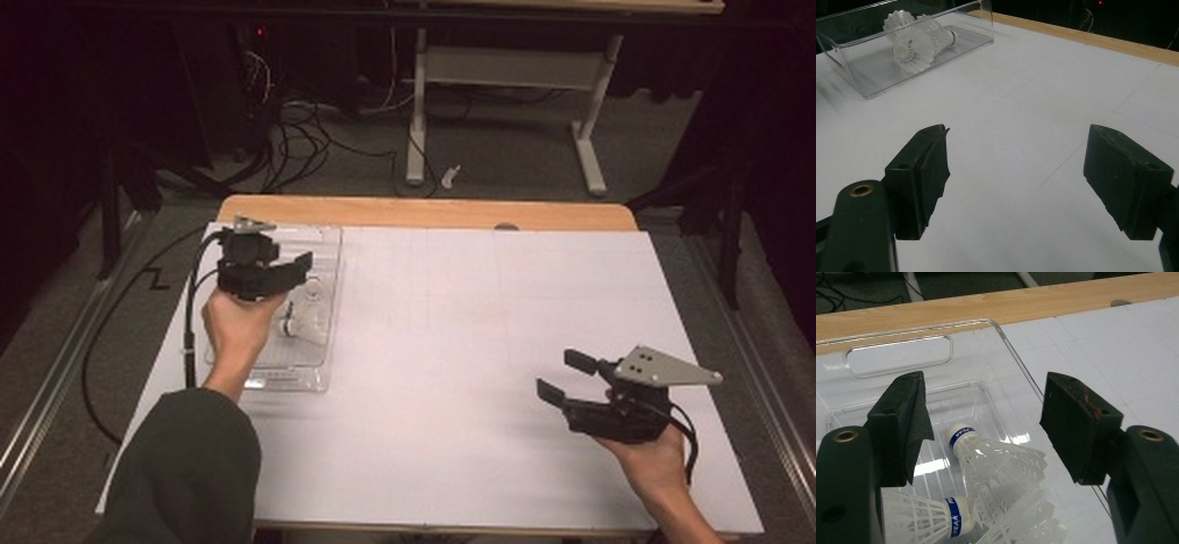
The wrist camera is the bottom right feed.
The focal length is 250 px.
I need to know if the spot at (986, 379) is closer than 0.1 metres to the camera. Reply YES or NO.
NO.
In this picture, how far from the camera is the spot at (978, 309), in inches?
14.4 inches.
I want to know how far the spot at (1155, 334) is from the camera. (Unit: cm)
36.3 centimetres.
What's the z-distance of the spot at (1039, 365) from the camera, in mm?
295 millimetres.
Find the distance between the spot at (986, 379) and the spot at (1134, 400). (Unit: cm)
16.2 centimetres.
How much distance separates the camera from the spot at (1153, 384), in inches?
12.1 inches.
